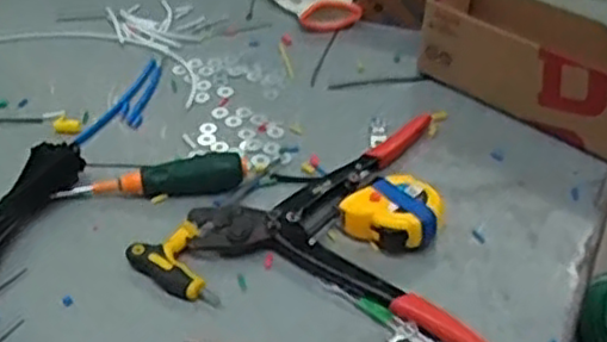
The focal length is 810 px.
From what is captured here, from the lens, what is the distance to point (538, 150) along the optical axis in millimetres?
792

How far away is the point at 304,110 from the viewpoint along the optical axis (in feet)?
2.721

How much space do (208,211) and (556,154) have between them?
1.124 ft

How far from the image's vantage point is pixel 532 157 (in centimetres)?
78.4

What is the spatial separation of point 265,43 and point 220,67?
0.070 meters

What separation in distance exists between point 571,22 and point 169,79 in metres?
0.420

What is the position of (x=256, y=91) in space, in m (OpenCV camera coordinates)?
(-0.050, -0.085, 0.863)

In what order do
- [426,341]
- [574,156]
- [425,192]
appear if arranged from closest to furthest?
[426,341] < [425,192] < [574,156]

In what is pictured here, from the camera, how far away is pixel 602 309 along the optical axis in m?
1.107

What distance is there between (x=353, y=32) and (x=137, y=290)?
0.469 metres

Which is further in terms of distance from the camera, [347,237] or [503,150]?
[503,150]

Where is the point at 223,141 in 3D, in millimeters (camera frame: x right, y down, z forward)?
(-79, -29, 797)

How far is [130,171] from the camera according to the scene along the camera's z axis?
0.733m

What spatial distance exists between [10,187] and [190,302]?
214mm

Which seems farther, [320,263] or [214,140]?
[214,140]

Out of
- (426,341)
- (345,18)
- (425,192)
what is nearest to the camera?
(426,341)

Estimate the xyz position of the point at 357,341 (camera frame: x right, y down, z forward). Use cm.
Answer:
(3.9, 12.6, 60.0)

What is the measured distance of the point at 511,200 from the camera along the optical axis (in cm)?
73.4

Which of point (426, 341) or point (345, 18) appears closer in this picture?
point (426, 341)

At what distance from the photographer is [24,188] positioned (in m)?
0.698

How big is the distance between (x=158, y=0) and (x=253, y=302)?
1.713ft

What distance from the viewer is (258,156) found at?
0.776 m

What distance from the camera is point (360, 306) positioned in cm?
62.4
